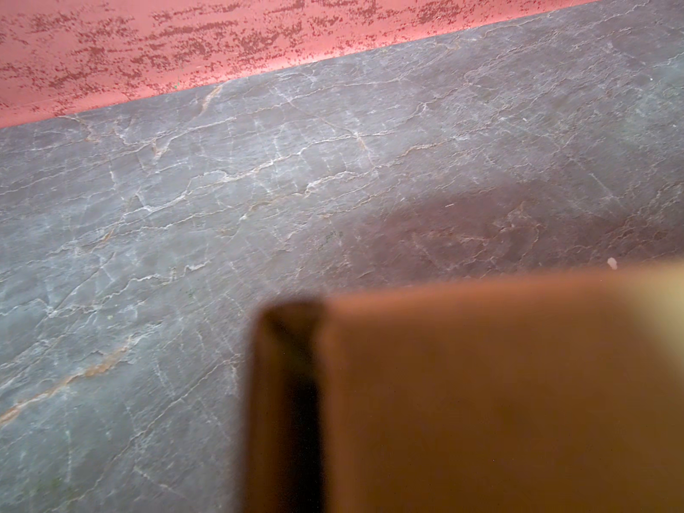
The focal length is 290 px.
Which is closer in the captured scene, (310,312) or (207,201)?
(310,312)

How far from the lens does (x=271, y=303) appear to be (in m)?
0.17

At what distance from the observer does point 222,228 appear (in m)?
0.20

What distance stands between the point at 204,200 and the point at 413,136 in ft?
0.56

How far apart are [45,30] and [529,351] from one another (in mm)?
443

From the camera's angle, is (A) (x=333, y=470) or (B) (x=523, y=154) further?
(B) (x=523, y=154)

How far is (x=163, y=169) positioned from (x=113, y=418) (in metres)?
0.17

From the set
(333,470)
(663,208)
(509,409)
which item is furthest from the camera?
(663,208)

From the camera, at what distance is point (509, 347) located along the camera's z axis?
14.8 centimetres

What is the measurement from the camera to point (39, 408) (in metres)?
0.15

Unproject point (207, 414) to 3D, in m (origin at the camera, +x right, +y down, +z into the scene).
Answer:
(-0.066, 0.073, 0.144)

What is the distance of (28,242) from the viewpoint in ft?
0.69

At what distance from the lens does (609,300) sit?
156 millimetres

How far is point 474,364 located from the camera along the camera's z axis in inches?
5.73

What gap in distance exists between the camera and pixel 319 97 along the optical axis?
27.1 centimetres

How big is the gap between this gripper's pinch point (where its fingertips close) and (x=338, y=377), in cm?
5.4

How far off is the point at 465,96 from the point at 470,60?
58 millimetres

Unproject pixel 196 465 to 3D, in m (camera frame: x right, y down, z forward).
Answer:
(-0.066, 0.089, 0.134)

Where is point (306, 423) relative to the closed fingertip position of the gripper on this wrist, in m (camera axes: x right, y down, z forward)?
(-0.019, 0.024, 0.044)

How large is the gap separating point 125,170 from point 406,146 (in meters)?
0.23

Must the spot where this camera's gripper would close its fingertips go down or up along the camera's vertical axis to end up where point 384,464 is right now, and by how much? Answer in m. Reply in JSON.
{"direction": "down", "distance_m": 0.035}

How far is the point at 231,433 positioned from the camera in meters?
0.14

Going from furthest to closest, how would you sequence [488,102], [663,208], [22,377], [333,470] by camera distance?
[488,102]
[663,208]
[22,377]
[333,470]

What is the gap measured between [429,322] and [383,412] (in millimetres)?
49

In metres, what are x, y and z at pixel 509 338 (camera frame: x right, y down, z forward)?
(0.089, 0.040, 0.150)

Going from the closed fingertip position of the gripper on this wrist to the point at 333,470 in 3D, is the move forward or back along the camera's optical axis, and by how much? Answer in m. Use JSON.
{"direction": "back", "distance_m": 0.027}

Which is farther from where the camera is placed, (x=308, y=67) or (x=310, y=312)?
(x=308, y=67)
